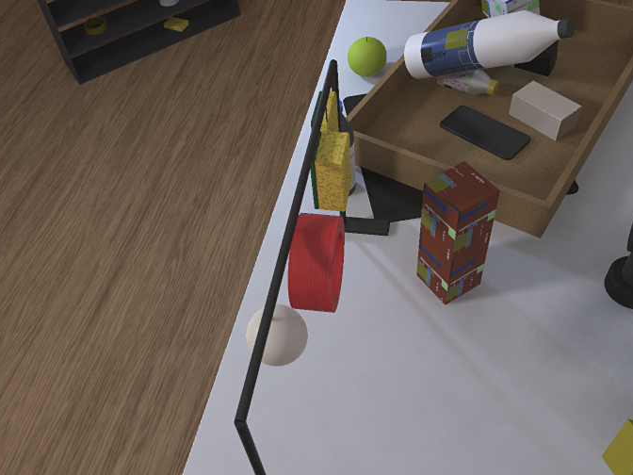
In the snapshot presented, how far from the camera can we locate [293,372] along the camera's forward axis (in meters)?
0.974

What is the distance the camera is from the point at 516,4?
4.319 feet

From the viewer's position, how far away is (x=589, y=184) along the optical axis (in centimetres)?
117.0

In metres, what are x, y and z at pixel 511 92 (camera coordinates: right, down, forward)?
(0.394, -0.294, 1.338)

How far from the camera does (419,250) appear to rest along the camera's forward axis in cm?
101.7

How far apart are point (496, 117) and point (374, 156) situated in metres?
0.281

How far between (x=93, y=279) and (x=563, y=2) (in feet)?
5.283

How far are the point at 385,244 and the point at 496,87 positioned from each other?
44.0cm

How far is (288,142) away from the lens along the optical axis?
250.2 cm

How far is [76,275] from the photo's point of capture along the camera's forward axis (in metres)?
2.161

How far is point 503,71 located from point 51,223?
66.42 inches

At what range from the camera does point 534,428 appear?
898mm

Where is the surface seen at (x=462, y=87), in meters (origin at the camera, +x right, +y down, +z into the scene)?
(0.294, -0.303, 1.321)

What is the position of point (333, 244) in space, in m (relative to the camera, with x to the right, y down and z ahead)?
(0.019, 0.008, 0.701)

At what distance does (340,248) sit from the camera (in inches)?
30.88

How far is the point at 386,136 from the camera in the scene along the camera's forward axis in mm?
1285
